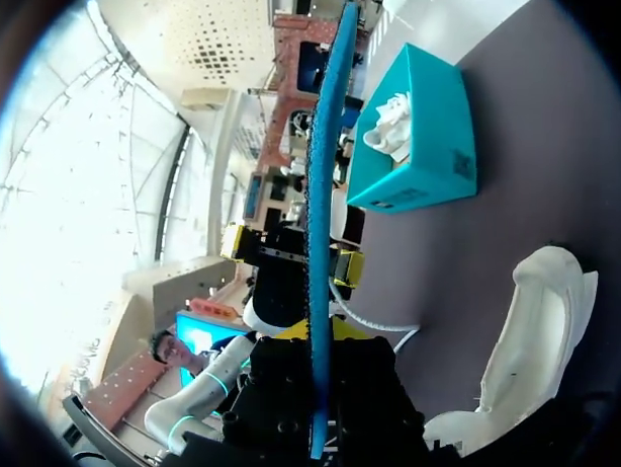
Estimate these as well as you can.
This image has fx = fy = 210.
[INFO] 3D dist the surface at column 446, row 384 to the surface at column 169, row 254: 8.6 meters
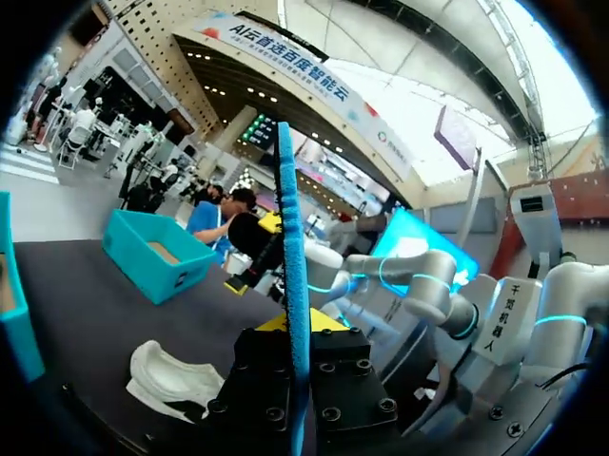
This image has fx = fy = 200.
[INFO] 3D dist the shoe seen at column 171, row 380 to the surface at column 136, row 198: 1.5 meters
